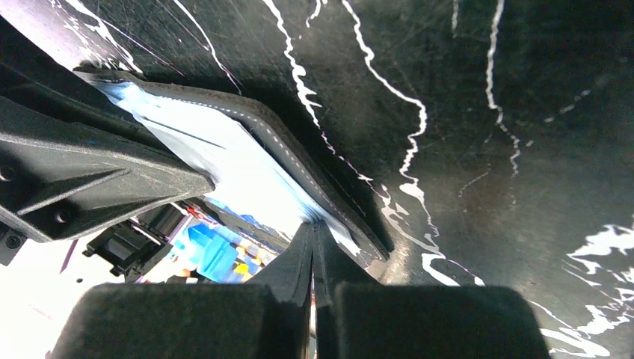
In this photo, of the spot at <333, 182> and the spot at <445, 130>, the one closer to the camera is the spot at <445, 130>.
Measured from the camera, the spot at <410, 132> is 66 mm away.
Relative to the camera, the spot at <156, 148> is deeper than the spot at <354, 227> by 27 mm.
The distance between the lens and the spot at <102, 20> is 101 mm.
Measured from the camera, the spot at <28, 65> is 128 mm away.
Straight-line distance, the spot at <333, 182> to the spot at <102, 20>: 90 mm.
